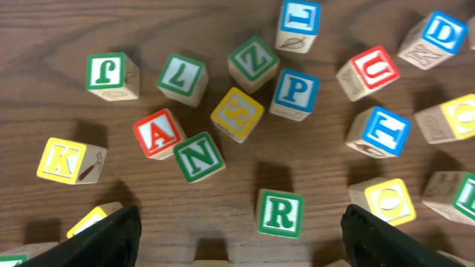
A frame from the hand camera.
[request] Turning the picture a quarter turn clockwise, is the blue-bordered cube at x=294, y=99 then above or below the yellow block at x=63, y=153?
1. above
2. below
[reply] 2. below
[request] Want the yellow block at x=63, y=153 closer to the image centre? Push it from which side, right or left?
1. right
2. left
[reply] 2. left
